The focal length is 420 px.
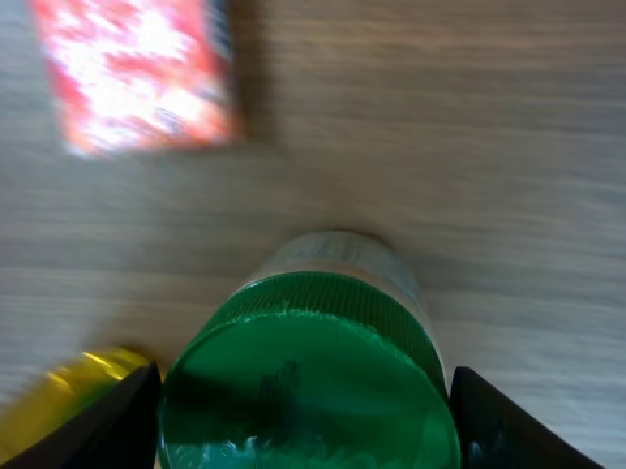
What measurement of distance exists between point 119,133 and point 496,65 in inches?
5.06

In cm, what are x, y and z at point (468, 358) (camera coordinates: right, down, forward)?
(6.4, 5.1, 17.5)

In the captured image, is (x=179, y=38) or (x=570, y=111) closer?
(x=179, y=38)

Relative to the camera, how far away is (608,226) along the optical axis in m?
0.16

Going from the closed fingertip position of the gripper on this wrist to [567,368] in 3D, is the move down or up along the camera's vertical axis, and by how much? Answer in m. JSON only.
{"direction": "down", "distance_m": 0.020}

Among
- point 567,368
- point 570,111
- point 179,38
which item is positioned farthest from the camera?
point 567,368

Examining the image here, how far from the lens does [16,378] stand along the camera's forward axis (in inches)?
7.55

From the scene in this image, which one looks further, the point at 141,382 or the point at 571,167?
the point at 571,167

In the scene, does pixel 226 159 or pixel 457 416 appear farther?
pixel 226 159

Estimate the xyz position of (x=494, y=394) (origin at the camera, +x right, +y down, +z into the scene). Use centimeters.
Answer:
(3.4, 3.0, 7.8)

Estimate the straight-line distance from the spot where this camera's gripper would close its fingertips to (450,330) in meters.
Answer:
0.10

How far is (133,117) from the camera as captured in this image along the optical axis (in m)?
0.13

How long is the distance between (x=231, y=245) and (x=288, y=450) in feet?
0.33

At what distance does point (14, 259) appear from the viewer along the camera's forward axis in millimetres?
177

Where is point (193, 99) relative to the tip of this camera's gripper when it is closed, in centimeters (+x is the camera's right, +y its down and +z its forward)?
(-3.5, -7.6, 3.5)

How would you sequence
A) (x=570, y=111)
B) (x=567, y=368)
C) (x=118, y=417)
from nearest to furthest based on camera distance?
(x=118, y=417) < (x=570, y=111) < (x=567, y=368)

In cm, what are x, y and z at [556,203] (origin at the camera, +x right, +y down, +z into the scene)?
(9.0, -1.1, 15.7)

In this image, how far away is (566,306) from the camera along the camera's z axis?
166 millimetres

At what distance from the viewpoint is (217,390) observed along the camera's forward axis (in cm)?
8.1

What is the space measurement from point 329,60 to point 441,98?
1.65 inches

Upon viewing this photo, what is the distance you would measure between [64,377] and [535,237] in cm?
18.6

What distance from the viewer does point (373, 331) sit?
0.253 ft

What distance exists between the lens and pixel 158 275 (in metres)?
0.17

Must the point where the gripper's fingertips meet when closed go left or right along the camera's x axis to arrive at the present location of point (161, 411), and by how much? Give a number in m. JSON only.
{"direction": "left", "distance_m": 0.029}

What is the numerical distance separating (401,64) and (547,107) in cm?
5.4

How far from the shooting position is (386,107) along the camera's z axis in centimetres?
15.2

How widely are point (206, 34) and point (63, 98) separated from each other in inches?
1.97
